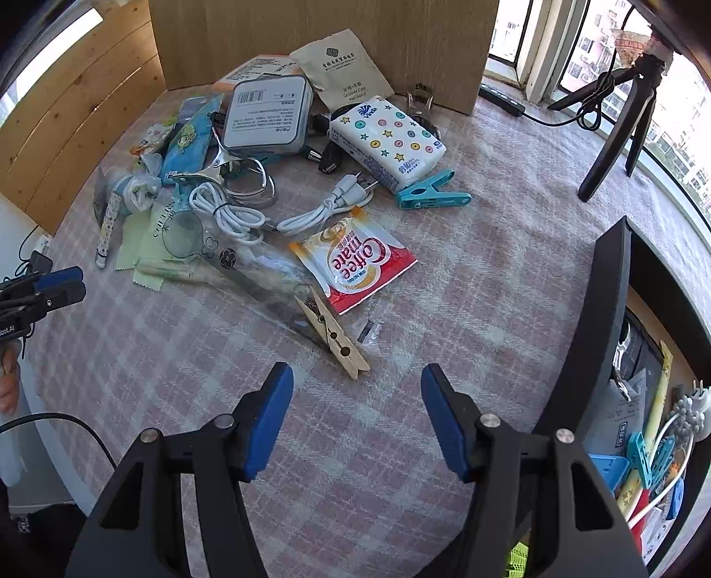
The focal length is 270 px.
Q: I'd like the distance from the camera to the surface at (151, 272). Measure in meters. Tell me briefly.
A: The camera is separated from the surface at (151, 272) by 0.186 m.
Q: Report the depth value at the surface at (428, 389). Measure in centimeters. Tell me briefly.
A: The surface at (428, 389) has a depth from the camera of 10.6 cm.
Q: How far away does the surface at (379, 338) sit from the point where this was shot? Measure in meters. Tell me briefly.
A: From where the picture was taken, the surface at (379, 338) is about 0.163 m away.
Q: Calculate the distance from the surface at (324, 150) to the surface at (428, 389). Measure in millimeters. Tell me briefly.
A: The estimated distance from the surface at (428, 389) to the surface at (324, 150) is 192 mm.
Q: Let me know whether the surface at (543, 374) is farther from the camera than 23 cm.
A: No.
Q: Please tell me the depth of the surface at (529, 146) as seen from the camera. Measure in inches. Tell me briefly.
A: From the lens, the surface at (529, 146) is about 8.2 in away.
